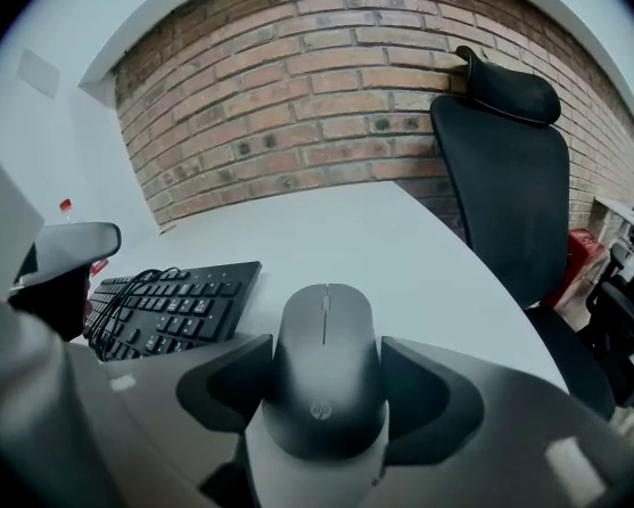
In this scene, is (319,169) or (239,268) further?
(319,169)

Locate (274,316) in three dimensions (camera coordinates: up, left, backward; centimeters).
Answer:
(-5.3, 3.7, -14.2)

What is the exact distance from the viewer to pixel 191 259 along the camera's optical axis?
26.9 centimetres

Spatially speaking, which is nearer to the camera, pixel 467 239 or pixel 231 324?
pixel 231 324

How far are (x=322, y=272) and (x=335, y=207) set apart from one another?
0.182 meters

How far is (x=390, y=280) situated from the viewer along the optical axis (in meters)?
0.149

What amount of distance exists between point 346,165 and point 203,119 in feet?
1.415

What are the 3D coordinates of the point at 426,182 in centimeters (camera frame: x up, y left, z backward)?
(20.5, -30.8, -41.6)

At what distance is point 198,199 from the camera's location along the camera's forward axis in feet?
1.682

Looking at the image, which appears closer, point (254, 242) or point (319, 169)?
point (254, 242)

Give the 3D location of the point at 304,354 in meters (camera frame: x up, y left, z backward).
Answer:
(-0.047, 0.006, -0.073)

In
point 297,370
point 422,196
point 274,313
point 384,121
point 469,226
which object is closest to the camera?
point 297,370

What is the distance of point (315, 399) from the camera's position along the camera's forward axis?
60mm

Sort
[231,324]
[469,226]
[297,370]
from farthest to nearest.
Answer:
1. [469,226]
2. [231,324]
3. [297,370]

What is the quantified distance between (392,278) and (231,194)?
524mm

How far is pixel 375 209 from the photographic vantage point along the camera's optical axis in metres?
0.287

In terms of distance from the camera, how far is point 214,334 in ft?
0.335

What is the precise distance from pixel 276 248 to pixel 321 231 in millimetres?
70

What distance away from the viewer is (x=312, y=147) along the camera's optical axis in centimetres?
40.5

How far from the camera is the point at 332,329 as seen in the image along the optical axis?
7.9cm

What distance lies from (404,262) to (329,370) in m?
0.136

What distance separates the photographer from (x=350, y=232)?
9.23 inches

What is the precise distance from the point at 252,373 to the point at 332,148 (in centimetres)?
47.2
